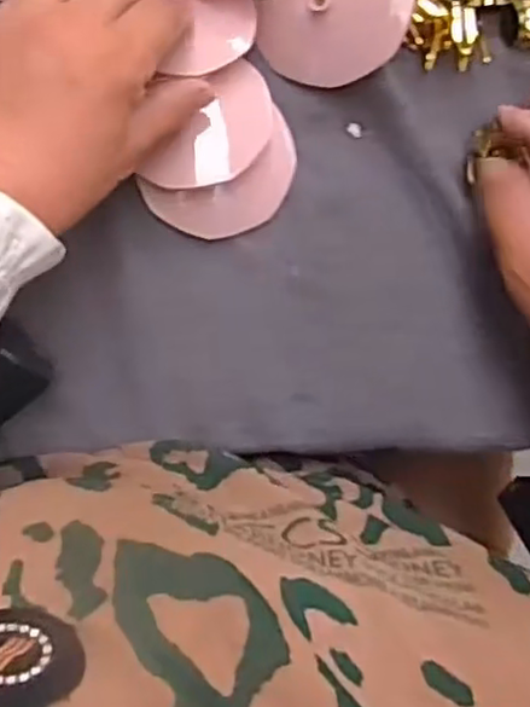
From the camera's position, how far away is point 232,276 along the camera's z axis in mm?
374

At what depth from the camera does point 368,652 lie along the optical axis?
26.3 cm

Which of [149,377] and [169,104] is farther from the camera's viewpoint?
[149,377]

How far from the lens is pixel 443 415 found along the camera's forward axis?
39.0cm

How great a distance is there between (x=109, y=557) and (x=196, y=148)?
19.2 cm

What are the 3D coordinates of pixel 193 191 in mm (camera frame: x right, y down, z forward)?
(-34, -78, 363)

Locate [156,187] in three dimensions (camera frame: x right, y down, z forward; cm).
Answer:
(-5.1, -7.9, 35.9)

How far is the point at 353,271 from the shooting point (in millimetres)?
380

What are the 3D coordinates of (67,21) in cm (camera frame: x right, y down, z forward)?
(-7.4, -12.6, 27.0)

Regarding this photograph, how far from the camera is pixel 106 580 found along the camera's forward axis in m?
0.239

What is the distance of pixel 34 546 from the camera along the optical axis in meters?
0.245

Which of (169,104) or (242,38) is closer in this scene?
(169,104)

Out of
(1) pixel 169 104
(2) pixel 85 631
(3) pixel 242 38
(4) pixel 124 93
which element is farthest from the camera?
(3) pixel 242 38

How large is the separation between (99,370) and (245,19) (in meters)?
0.182

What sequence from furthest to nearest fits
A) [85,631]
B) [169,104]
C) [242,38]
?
[242,38], [169,104], [85,631]

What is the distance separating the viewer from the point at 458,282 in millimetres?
387

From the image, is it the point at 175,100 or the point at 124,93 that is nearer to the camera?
the point at 124,93

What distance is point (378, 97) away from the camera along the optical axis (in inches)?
14.77

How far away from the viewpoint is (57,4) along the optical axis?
0.904 ft

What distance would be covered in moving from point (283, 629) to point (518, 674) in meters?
0.076

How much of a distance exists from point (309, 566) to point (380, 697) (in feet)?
0.140

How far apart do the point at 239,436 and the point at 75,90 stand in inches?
7.26

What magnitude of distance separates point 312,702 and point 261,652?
17 mm
